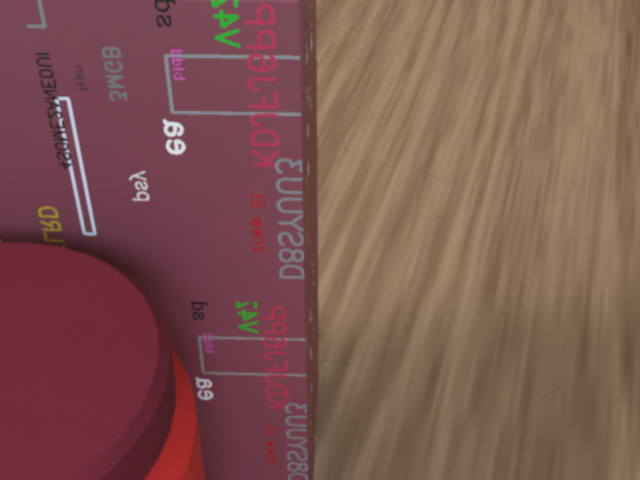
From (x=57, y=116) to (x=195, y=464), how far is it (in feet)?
0.252

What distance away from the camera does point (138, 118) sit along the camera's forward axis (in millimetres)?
192

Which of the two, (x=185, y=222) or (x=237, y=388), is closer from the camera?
(x=185, y=222)

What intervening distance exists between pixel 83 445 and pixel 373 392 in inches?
7.79

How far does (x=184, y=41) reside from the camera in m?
0.181

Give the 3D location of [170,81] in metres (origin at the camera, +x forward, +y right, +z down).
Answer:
(0.187, -0.030, -0.032)

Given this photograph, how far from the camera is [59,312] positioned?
185mm

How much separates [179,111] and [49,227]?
4.5cm

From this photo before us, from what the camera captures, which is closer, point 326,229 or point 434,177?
point 326,229

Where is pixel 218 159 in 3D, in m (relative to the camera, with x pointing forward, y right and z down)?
(0.198, -0.022, -0.017)

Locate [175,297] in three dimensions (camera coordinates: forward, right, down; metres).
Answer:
(0.224, -0.035, 0.014)

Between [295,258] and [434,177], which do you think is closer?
[295,258]

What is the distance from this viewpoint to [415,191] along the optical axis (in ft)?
1.460

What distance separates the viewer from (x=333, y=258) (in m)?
0.406

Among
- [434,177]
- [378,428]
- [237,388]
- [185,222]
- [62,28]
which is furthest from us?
[434,177]

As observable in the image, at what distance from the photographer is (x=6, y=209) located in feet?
0.684

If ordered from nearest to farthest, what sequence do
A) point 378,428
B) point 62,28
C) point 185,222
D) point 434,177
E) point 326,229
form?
point 62,28, point 185,222, point 378,428, point 326,229, point 434,177

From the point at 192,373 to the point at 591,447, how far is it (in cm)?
15.9

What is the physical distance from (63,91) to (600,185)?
0.320 m

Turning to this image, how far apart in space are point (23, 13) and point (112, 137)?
0.031 meters

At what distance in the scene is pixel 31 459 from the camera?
6.17 inches

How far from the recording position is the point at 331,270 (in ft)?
1.313

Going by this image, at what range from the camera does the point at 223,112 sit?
0.191m
